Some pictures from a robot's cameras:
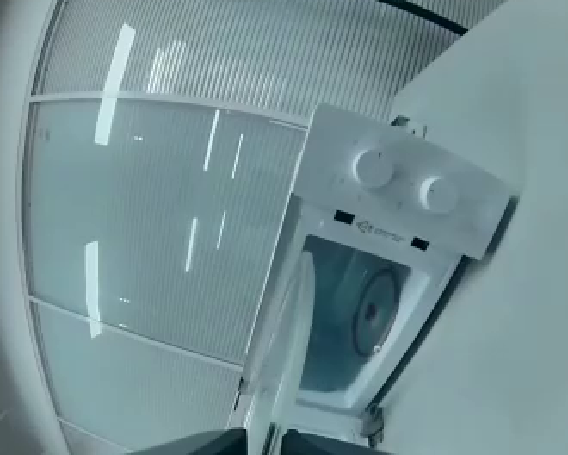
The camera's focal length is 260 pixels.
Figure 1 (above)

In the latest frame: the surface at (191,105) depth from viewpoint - 0.989 metres
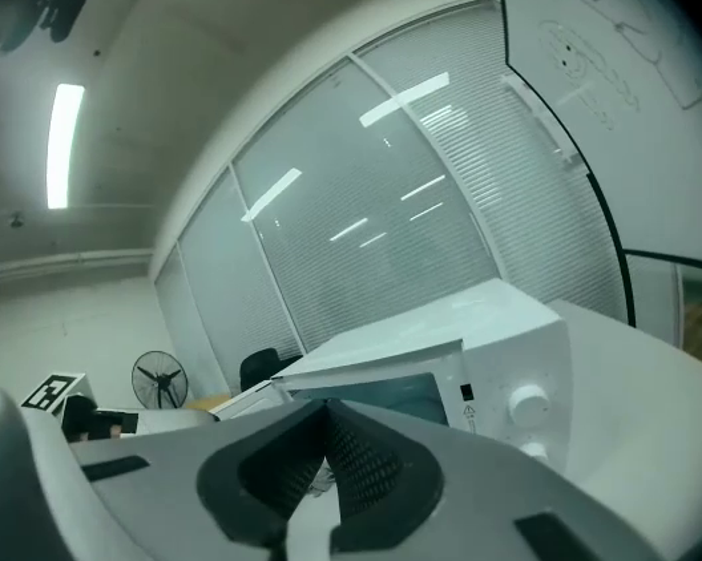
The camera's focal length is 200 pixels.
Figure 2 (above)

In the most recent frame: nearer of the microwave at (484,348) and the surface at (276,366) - the microwave at (484,348)
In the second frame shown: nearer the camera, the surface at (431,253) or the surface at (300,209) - the surface at (431,253)
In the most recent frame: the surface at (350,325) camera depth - 1.015 metres
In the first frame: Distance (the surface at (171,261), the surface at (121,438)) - 1.440 metres
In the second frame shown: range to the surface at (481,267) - 0.782 metres
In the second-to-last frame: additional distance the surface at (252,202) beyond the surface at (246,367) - 0.658 metres
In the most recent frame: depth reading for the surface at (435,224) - 0.837 metres
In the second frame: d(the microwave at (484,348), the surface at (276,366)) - 1.091 metres
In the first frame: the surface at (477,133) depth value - 0.380 metres
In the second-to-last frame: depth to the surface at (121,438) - 1.204 metres
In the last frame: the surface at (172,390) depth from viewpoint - 1.393 metres
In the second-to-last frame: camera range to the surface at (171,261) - 1.057 metres
